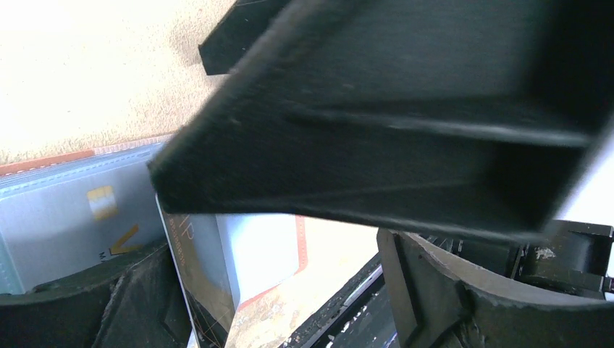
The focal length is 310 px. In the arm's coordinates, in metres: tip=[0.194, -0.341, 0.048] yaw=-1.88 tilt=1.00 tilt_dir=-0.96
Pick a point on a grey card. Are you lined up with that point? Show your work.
Grey card: pixel (72, 224)
Spot straight below the gripper: (260, 216)
Gap right in the image ≈ -0.083 m
Gap up in the image ≈ 0.012 m, after correcting for the viewing angle (in raw pixels, the point is below the landing spot)
Image right, in the arm's axes = (cos(yaw), sin(yaw)) = (cos(-1.88), sin(-1.88)) = (-0.304, -0.953)
Image up, in the arm's axes = (-sin(yaw), cos(yaw)) = (0.953, -0.304)
Move = gap right * image right + gap up * image up = -0.083 * (-0.304, -0.953) + 0.012 * (0.953, -0.304) = (0.037, 0.075) m
Target = tip + move = (0.194, -0.341) + (0.037, 0.075) = (0.231, -0.266) m
Length of the move = sqrt(0.037^2 + 0.075^2) = 0.084 m
Lined up (within 0.02 m)? 0.084 >= 0.02, so no
